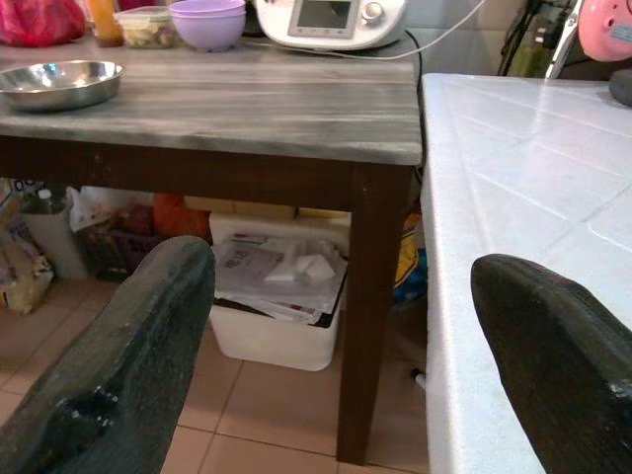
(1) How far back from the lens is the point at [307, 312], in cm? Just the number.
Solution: 83.9
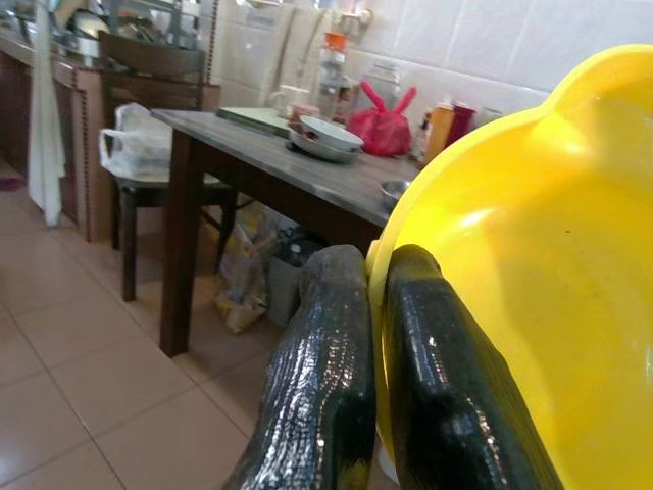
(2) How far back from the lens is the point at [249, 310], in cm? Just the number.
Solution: 138.6
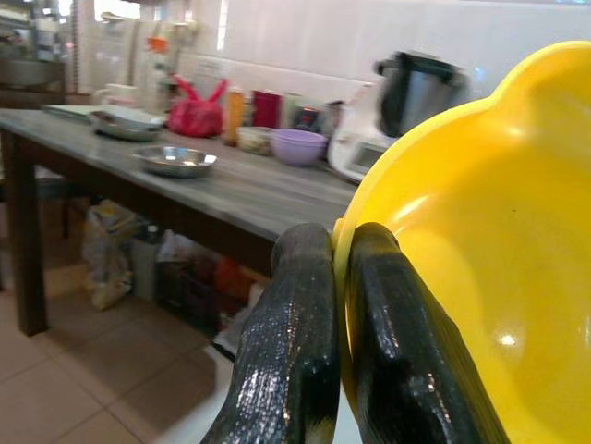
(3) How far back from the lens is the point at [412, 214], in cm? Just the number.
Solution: 13.1
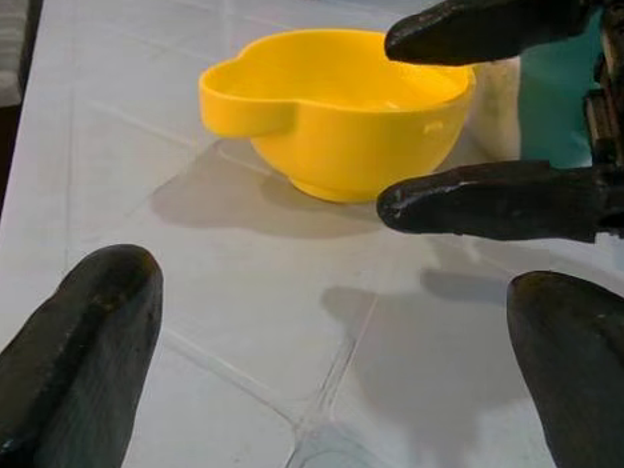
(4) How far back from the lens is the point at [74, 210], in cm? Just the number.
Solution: 23.4
